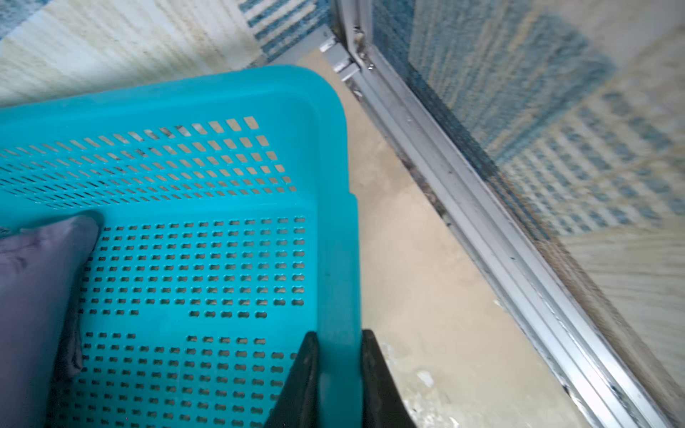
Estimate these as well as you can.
Prompt: Camera distance of the surface at (52, 136)? Use centimetres. Round it. Number only.
Response: 14

Prompt: the depth at the surface at (178, 197)? Use centimetres. Round it. Number only.
Response: 19

Prompt: How far off is the surface at (536, 16) from whoever took this picture? Use centimetres. Round it. Number only.
Response: 12

Prompt: Compute the depth of the surface at (326, 275) in camera coordinates. Use centimetres. Round it. Number only.
Response: 8

